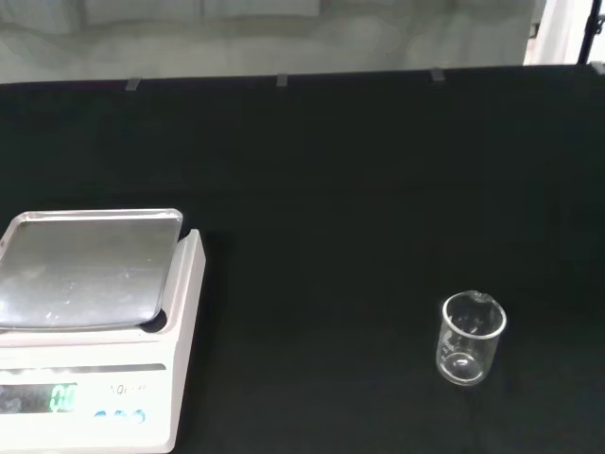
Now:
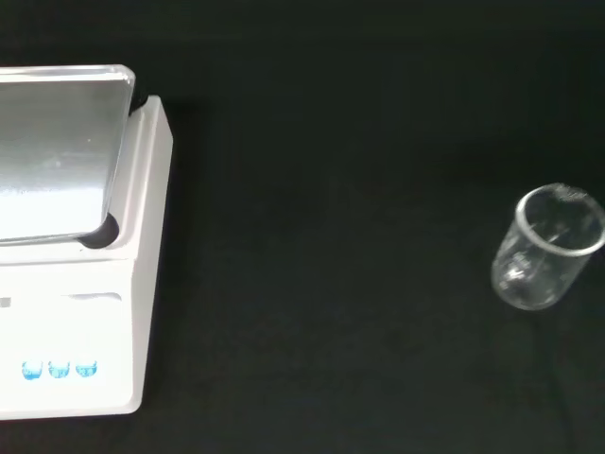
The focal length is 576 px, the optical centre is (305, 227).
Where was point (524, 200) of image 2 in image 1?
[447, 302]
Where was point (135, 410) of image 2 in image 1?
[170, 450]
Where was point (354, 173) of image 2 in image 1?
[338, 285]
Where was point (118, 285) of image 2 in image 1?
[164, 358]
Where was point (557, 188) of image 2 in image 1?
[472, 294]
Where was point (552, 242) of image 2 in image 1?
[473, 333]
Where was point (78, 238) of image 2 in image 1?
[139, 325]
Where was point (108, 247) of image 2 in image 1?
[158, 332]
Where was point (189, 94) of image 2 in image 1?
[220, 227]
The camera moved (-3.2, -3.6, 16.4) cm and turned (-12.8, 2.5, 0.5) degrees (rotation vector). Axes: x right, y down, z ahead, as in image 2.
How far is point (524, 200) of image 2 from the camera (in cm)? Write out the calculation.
Same point in image 1: (447, 302)
Lens distortion: small
Without the rotation = (447, 302) rotated by (12.8, -2.5, -0.5) degrees = (420, 172)
Disparity in x = 420 - 524 = -104 px
Pixels from centre = 420 - 305 = 115 px
Depth = (focal length * move right - pixels from centre * move ahead) / disparity = (576 * (-3.2) - 115 * 16.4) / (-104) = (-1843.2 - 1886) / (-104) = -3729.2 / (-104) = 35.9 cm
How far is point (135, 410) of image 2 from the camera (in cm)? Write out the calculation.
Same point in image 1: (170, 450)
Lens distortion: small
Without the rotation = (170, 450) rotated by (12.8, -2.5, -0.5) degrees = (153, 314)
Disparity in y = 314 - 410 = -96 px
Pixels from centre = 314 - 227 = 87 px
Depth = (focal length * move down - pixels from centre * move ahead) / disparity = (576 * (-3.6) - 87 * 16.4) / (-96) = (-2073.6 - 1426.8) / (-96) = -3500.4 / (-96) = 36.5 cm
